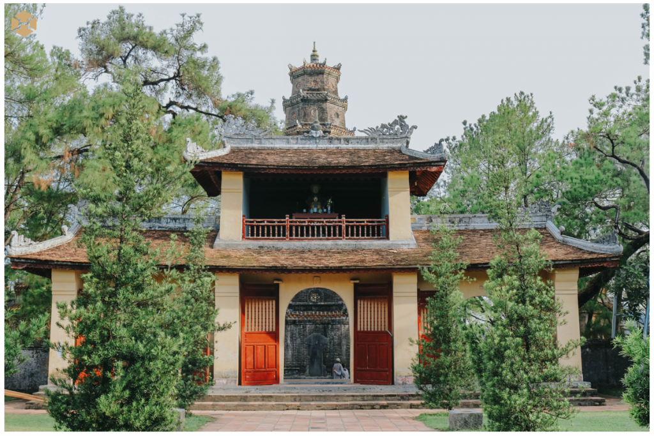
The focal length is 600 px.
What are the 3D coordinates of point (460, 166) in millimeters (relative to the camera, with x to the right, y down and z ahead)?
(5481, -2093, 24672)

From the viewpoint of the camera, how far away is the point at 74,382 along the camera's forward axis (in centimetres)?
752

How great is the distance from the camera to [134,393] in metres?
7.41

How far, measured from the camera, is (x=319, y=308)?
2152 centimetres

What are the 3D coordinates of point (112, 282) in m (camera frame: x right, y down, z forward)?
(-2.83, 0.85, 7.95)

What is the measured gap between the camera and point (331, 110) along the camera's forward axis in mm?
29641

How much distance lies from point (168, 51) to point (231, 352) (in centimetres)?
1265

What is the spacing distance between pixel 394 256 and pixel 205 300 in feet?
16.4

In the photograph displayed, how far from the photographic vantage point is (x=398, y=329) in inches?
508

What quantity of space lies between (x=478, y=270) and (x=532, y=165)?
35.6 ft

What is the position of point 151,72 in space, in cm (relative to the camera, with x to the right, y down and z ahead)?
(-623, -517, 2139)

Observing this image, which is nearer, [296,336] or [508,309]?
[508,309]

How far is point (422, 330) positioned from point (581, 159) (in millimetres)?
7047

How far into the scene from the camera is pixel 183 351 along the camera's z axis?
7727mm

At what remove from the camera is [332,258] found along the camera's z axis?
13.2m

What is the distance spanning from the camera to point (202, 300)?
948 centimetres

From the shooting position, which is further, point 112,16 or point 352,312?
point 112,16

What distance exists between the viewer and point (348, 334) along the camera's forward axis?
21375 millimetres

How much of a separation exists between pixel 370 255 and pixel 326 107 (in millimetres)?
17232

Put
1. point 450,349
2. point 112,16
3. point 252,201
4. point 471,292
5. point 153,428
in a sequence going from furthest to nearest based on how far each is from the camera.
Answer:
1. point 112,16
2. point 252,201
3. point 471,292
4. point 450,349
5. point 153,428

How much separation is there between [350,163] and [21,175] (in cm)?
878

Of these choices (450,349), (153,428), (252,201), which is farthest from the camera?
(252,201)

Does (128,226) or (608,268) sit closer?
(128,226)
